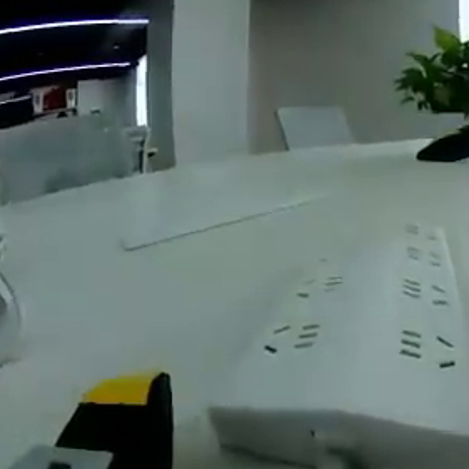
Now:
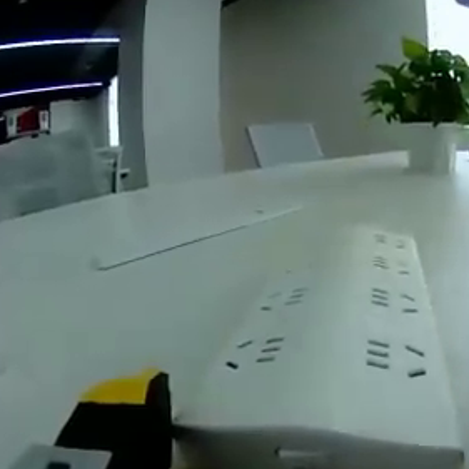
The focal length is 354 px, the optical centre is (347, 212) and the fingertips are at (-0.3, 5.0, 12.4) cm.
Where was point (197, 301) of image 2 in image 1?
[229, 285]
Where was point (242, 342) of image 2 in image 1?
[279, 328]
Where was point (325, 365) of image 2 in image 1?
[362, 352]
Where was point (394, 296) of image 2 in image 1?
[426, 287]
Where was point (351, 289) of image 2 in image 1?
[384, 279]
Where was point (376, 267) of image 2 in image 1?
[408, 258]
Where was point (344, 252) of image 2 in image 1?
[377, 242]
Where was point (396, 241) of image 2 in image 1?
[428, 232]
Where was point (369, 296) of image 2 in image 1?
[402, 286]
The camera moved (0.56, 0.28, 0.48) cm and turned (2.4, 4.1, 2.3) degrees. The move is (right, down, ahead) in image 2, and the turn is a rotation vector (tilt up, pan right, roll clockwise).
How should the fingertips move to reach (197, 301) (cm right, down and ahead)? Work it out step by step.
Match in image 1: (229, 285)
Lens distortion: too large to triangulate
Depth by eye ≈ 21.7 cm
Right of the camera ≈ -10.1 cm
Down from the camera ≈ 5.9 cm
From the fingertips = (right, down, depth) - fingertips = (-10.1, 5.9, 21.7) - (-0.3, 5.0, 12.4) = (-9.8, 0.9, 9.3) cm
Would closing now pinch that exact spot? no
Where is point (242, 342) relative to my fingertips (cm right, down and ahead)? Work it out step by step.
Match in image 1: (279, 328)
Lens distortion: too large to triangulate
Depth by eye ≈ 13.0 cm
Right of the camera ≈ -4.2 cm
Down from the camera ≈ 5.2 cm
From the fingertips = (right, down, depth) - fingertips = (-4.2, 5.2, 13.0) - (-0.3, 5.0, 12.4) = (-3.9, 0.2, 0.6) cm
Would closing now pinch that exact spot? maybe
